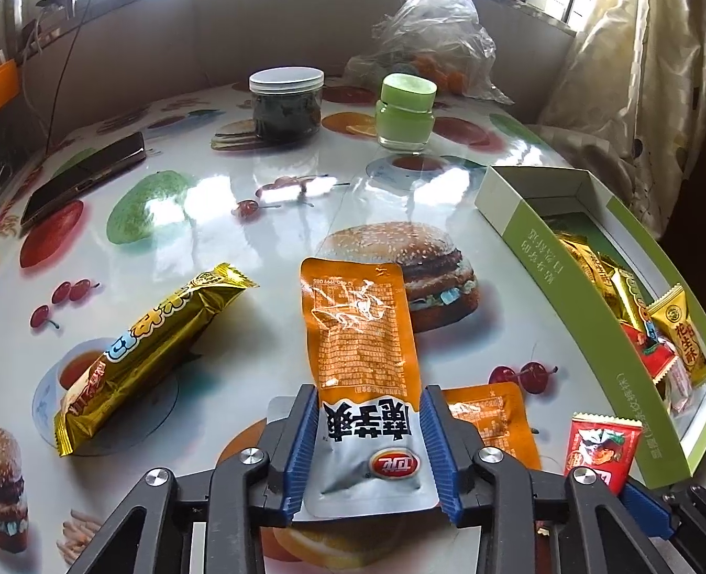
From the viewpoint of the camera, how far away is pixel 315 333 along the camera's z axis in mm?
144

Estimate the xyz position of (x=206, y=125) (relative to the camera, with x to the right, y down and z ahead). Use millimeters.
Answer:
(-166, -185, 304)

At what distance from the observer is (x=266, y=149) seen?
26.5 cm

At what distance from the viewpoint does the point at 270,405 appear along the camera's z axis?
0.130 meters

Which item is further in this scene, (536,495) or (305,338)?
(305,338)

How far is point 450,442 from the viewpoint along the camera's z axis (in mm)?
80

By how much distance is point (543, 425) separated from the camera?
0.130 m

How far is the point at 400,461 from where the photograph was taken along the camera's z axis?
0.107 meters

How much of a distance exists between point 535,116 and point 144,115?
77.2cm

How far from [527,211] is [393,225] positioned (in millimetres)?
89

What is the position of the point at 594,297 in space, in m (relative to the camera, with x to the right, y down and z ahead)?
(0.134, 0.003, 0.143)

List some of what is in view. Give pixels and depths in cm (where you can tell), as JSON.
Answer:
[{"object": "dark jar", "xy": [285, 101], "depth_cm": 25.3}, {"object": "gold bar", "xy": [149, 348], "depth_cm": 12.4}, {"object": "green-lidded jar", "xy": [404, 113], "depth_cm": 25.1}, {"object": "plastic bag", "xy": [432, 49], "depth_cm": 34.6}, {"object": "phone", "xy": [84, 184]}]

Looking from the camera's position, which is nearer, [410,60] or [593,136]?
[410,60]

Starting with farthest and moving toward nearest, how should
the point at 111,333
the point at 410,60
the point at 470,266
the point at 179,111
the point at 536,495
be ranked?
1. the point at 410,60
2. the point at 179,111
3. the point at 470,266
4. the point at 111,333
5. the point at 536,495

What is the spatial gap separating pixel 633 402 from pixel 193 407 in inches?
9.04

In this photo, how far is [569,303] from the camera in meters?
0.163

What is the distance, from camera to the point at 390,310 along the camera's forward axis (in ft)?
0.510

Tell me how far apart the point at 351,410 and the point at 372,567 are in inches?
2.69
